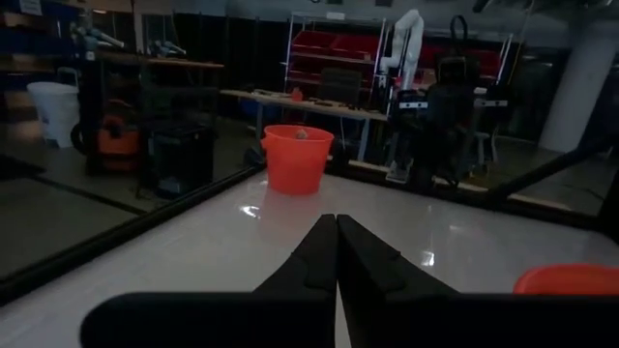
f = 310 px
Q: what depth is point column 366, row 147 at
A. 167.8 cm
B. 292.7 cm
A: B.
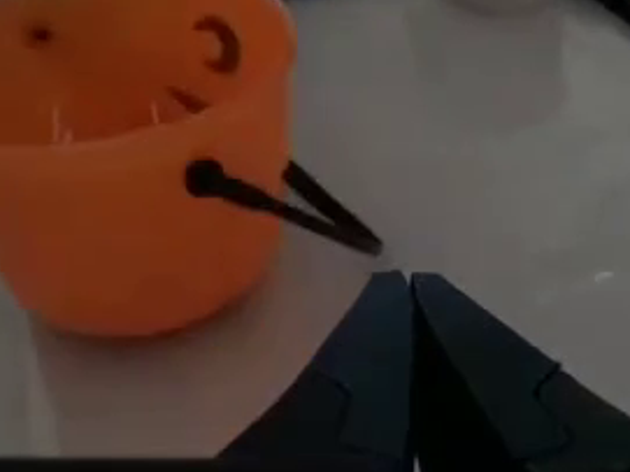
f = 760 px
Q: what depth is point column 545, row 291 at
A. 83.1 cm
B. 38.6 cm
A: B.
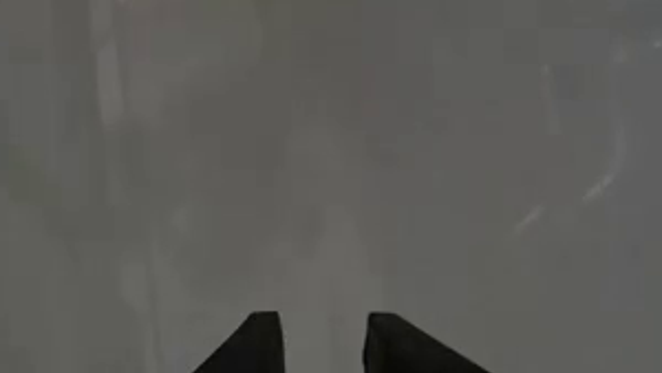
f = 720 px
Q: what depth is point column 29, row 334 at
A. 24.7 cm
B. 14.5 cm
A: B.
